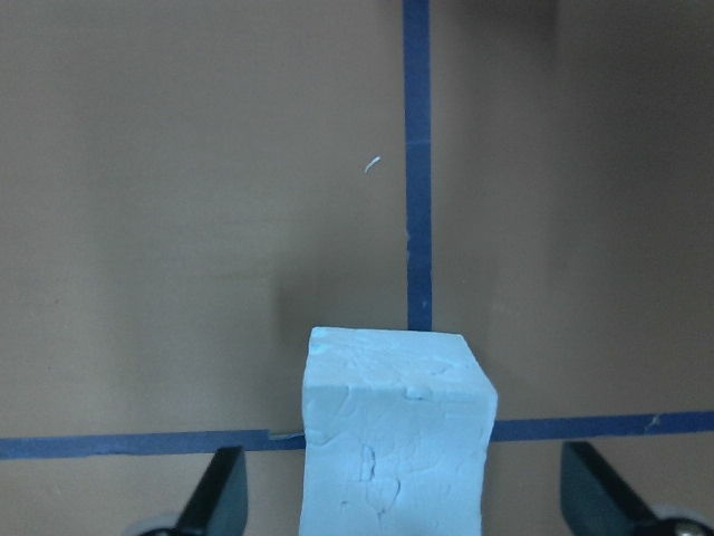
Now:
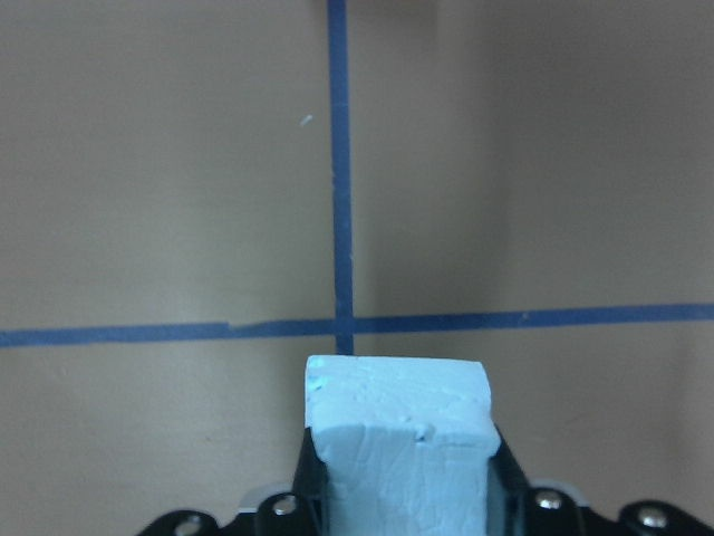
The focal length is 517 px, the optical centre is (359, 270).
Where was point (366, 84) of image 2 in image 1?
[456, 112]
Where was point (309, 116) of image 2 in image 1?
[377, 158]
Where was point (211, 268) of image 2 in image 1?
[241, 361]
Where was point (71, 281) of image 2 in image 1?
[54, 379]
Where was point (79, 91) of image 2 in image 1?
[54, 123]
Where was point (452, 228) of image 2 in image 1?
[566, 307]
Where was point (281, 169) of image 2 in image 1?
[336, 229]
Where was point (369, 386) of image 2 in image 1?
moved
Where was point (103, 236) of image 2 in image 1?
[94, 319]
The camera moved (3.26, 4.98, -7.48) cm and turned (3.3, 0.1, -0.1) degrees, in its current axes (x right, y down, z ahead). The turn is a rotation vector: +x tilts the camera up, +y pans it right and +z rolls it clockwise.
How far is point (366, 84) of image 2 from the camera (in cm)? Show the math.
Same point in image 1: (456, 112)
Lens distortion: small
Without the rotation = (456, 112) rotated by (-3.3, -0.1, 0.1) degrees = (454, 144)
Parallax in x = 454 - 366 = 88 px
Pixels from centre = 454 - 359 = 95 px
Depth = (focal length * move right - pixels from centre * move ahead) / parallax = (517 * 3.26 - 95 * (-7.48)) / 88 = (1685.42 - (-710.6)) / 88 = 2396.02 / 88 = 27.2 cm
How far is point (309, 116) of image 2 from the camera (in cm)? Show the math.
Same point in image 1: (377, 158)
Lens distortion: small
Without the rotation = (377, 158) rotated by (-3.3, -0.1, 0.1) degrees = (376, 189)
Parallax in y = 189 - 116 = 73 px
Pixels from centre = 189 - 270 = -81 px
Depth = (focal length * move down - pixels from centre * move ahead) / parallax = (517 * 4.98 - (-81) * (-7.48)) / 73 = (2574.66 - 605.88) / 73 = 1968.78 / 73 = 27.0 cm
